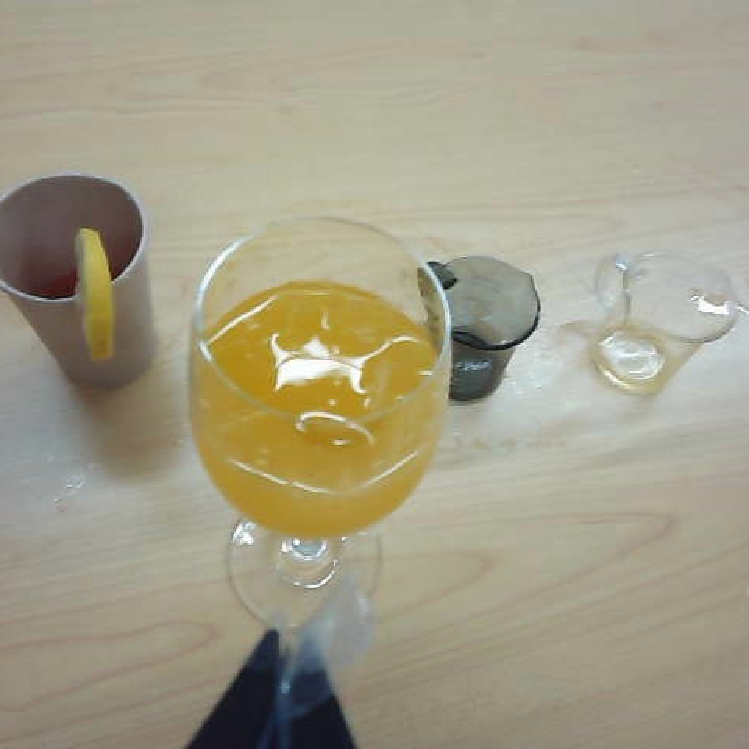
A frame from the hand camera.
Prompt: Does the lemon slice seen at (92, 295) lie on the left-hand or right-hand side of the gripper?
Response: left

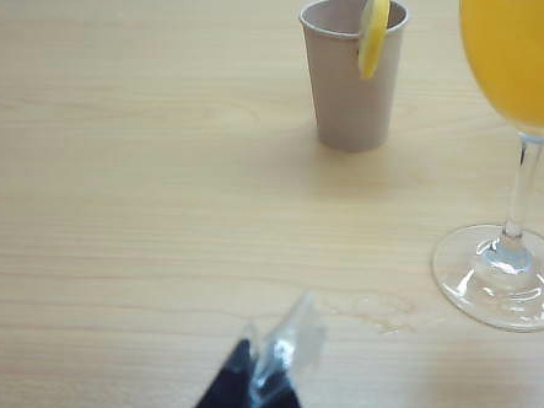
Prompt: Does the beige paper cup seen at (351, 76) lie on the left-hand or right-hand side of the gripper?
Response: right

